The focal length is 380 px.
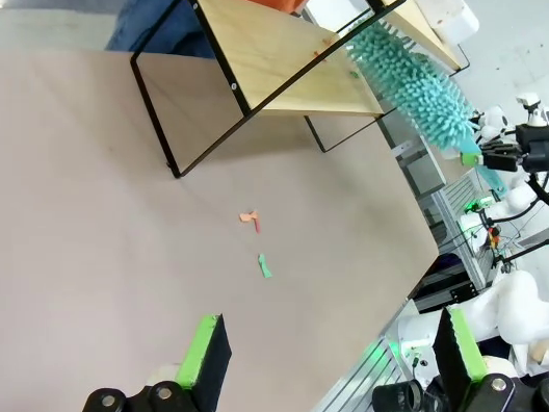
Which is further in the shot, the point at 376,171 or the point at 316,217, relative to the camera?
the point at 376,171

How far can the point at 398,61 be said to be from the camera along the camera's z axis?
59.3cm

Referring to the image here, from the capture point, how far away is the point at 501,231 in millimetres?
2668

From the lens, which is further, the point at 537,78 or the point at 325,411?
the point at 537,78

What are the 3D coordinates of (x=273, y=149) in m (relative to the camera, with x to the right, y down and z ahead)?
(-0.001, -0.103, 0.682)

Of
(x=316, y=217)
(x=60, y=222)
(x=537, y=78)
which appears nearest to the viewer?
(x=60, y=222)

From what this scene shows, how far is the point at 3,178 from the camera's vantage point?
1.062ft

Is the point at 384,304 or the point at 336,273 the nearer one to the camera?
the point at 336,273

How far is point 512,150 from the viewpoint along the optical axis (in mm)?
575

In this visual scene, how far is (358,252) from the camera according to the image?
0.739 metres

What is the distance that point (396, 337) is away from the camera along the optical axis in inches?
37.48

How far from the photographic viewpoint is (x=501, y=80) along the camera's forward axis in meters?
3.301

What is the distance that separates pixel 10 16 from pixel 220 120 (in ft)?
4.433

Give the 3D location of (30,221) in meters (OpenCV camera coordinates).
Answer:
(-0.252, 0.014, 0.332)

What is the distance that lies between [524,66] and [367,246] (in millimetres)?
3695

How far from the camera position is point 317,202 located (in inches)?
27.94

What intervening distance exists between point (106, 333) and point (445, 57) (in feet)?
1.870

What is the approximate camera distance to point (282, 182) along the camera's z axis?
2.157 ft

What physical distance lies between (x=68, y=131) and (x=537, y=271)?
432.6 cm

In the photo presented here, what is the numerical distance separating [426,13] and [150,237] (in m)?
0.536

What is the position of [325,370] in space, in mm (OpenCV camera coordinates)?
(77, 254, 538)

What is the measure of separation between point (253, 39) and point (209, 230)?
0.261 metres

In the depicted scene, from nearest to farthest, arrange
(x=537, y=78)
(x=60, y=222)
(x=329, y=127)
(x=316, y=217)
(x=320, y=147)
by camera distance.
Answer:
(x=60, y=222), (x=316, y=217), (x=320, y=147), (x=329, y=127), (x=537, y=78)
